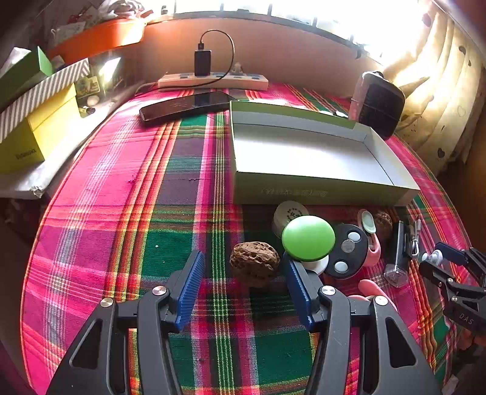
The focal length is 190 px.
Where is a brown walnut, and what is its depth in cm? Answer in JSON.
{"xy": [254, 263], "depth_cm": 10.1}
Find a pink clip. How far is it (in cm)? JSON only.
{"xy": [372, 243], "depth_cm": 12.8}
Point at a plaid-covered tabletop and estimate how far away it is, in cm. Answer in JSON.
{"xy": [121, 213], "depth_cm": 13.9}
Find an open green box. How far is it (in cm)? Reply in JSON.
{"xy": [319, 185], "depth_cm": 14.4}
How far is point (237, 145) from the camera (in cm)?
20.7
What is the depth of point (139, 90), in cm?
35.0
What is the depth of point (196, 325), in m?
0.10
